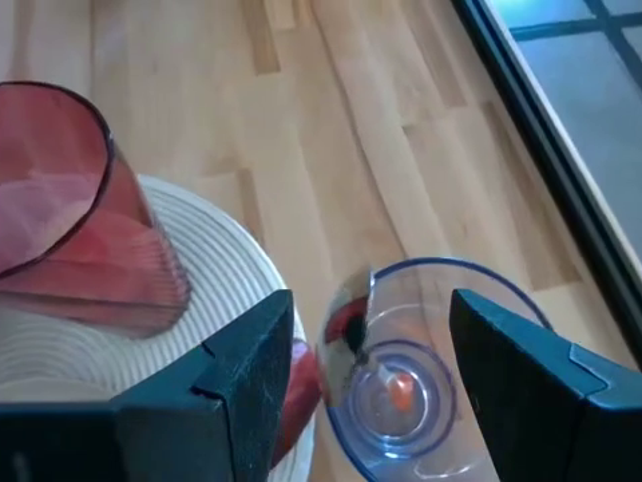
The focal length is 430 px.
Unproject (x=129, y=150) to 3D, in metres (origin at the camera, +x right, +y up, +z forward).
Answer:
(-0.157, 0.074, 0.364)

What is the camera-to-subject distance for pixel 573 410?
0.060 meters

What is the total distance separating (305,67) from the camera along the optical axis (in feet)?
1.309

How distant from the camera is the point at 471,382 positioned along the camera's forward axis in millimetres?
94

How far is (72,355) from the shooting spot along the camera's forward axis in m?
0.294

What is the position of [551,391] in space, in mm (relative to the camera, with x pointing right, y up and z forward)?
(36, -23, 65)

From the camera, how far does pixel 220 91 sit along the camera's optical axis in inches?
15.30

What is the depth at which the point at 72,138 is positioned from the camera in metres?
0.206

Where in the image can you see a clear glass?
[412, 368]

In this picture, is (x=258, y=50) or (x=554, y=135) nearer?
(x=554, y=135)

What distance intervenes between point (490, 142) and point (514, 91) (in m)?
0.052

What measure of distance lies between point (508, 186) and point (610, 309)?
118mm

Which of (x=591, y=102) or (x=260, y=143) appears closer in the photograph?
(x=260, y=143)

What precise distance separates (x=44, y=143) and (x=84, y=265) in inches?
2.93

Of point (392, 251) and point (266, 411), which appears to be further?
point (392, 251)

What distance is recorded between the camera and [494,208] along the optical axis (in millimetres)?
337

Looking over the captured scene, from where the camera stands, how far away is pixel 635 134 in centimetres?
135.2
